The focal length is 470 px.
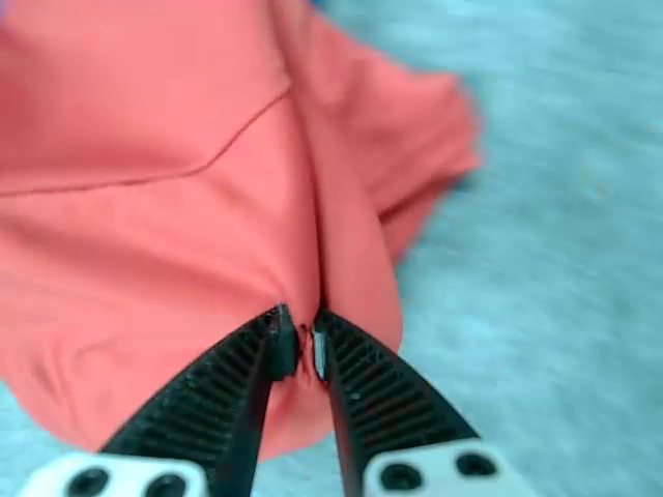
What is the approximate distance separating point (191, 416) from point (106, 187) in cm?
11.1

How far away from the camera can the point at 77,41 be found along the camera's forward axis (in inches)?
6.41

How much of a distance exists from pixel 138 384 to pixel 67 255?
5.2 centimetres

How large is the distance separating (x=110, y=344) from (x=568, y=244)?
0.180m

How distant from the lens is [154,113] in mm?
161

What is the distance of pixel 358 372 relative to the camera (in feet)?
0.333

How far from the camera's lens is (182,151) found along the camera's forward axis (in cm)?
16.1

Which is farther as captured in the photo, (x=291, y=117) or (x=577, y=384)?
(x=577, y=384)

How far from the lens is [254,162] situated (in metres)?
0.154

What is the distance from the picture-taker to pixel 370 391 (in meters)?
0.095

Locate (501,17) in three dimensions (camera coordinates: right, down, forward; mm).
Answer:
(68, -84, 176)

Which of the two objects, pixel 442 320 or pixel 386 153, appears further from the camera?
pixel 442 320

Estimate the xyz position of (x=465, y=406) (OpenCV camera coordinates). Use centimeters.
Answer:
(6.4, 7.2, 20.8)

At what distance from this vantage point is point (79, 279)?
0.168m

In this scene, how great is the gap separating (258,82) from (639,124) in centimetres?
14.7

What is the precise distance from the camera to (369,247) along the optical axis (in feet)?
0.510

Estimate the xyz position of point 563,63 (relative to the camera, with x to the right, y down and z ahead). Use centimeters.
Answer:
(9.2, -6.8, 17.9)

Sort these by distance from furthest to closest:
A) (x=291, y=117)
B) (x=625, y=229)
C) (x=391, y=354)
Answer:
(x=625, y=229)
(x=291, y=117)
(x=391, y=354)

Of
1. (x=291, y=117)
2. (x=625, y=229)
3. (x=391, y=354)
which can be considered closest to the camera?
(x=391, y=354)

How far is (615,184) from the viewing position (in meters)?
0.187

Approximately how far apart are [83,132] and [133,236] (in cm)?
4.1

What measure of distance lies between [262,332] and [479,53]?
0.135m
